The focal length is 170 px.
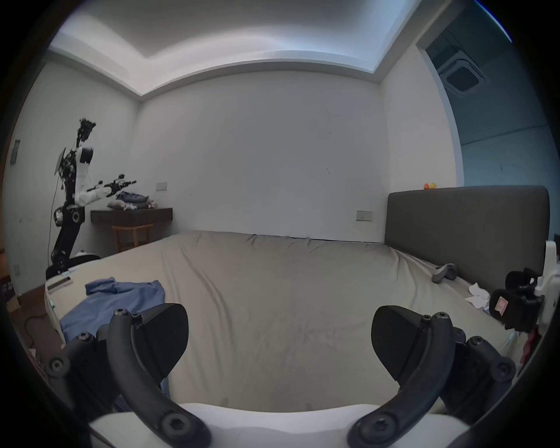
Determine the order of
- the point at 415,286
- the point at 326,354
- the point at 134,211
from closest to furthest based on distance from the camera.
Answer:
the point at 326,354
the point at 415,286
the point at 134,211

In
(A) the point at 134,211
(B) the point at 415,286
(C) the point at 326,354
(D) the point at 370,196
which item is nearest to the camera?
(C) the point at 326,354

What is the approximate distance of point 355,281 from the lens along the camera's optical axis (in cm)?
65.1

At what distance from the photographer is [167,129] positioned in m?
1.450

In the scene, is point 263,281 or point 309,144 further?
point 309,144

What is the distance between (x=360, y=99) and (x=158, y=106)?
2454 millimetres

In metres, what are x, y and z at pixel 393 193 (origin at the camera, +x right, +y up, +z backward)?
(1.065, 0.292, -1.317)

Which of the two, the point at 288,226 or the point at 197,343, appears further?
the point at 288,226

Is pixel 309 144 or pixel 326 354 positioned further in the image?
pixel 309 144

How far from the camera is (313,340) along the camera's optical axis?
0.333m

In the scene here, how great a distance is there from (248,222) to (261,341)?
4.182 ft

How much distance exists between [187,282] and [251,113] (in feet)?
5.192

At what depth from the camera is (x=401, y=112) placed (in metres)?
1.052

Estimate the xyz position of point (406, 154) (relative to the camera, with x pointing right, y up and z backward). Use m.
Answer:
(1.119, 0.629, -1.114)

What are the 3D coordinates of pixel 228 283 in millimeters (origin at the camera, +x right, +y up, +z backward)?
(-203, -229, -607)

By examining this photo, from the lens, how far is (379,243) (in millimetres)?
1409

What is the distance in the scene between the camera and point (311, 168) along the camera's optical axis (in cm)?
145.2

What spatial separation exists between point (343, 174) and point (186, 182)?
157.3cm

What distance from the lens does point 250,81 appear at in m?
1.358

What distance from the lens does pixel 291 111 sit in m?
1.389

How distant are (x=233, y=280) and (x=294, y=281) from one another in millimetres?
249

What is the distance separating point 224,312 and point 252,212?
1167 millimetres

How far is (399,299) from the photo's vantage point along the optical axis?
18.73 inches
